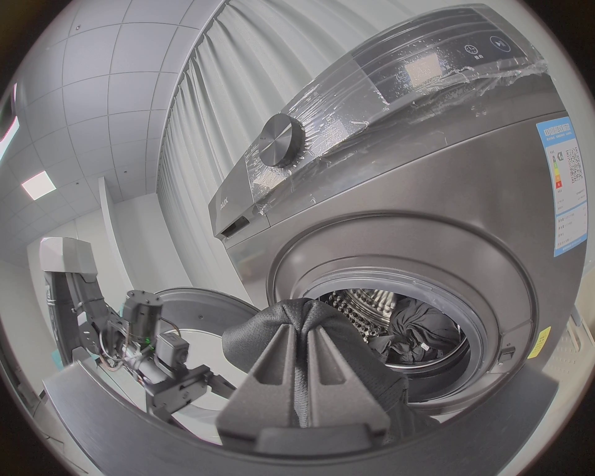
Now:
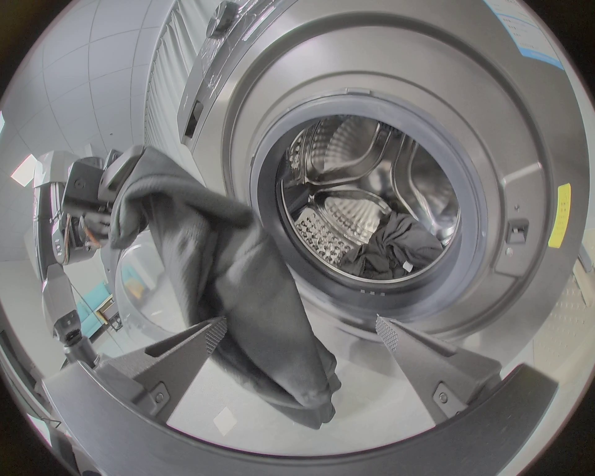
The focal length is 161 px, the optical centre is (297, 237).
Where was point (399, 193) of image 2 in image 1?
hidden
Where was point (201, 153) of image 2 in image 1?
[240, 257]
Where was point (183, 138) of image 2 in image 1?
[219, 235]
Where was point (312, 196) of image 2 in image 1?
hidden
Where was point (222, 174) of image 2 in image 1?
[265, 285]
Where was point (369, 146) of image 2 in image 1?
hidden
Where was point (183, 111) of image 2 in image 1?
[221, 211]
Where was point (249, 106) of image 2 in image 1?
[308, 249]
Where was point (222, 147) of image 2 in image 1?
[271, 268]
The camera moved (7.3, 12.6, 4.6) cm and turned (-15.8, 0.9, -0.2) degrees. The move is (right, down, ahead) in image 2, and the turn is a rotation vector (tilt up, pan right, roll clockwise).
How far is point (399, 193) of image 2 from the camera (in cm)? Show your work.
Match in image 1: hidden, so can't triangulate
Depth ≈ 35.2 cm
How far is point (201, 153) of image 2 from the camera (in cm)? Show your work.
Match in image 1: (240, 257)
Lens distortion: too large to triangulate
Depth ≈ 28.3 cm
